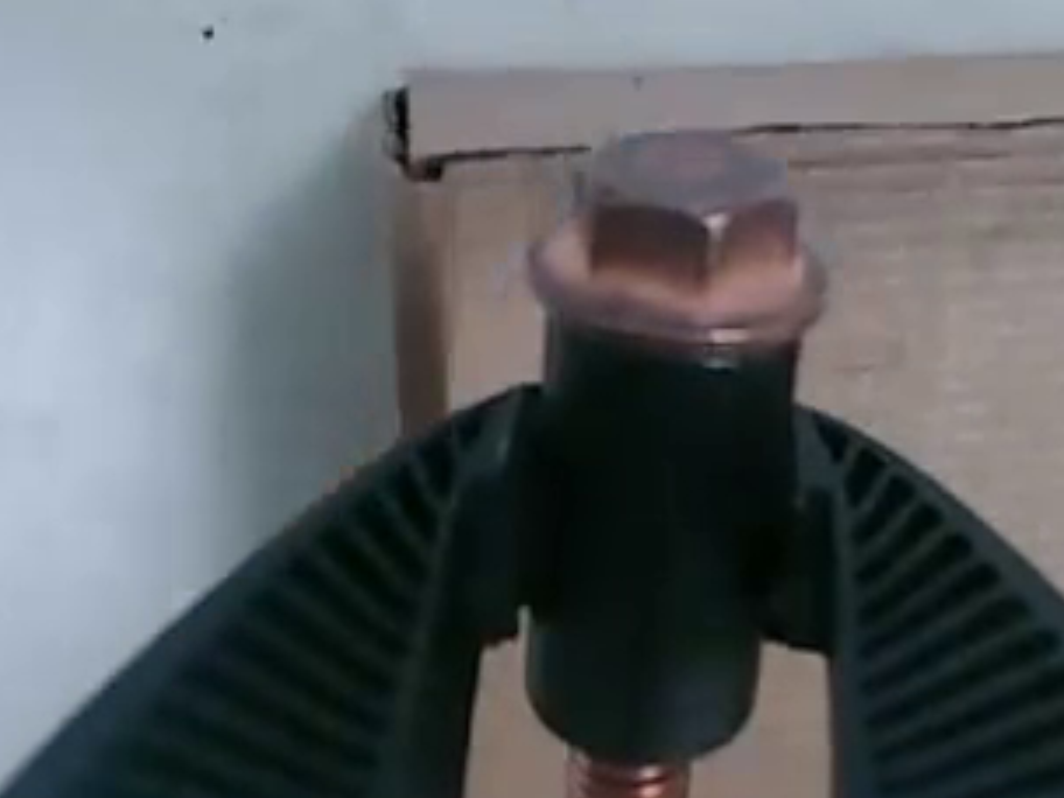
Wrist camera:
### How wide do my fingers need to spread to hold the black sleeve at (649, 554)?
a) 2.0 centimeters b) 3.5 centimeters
a

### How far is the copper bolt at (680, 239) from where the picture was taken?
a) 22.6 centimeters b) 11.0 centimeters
b

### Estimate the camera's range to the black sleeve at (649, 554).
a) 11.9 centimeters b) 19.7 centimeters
a

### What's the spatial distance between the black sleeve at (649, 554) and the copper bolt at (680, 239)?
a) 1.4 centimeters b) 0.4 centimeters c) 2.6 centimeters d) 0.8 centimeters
c

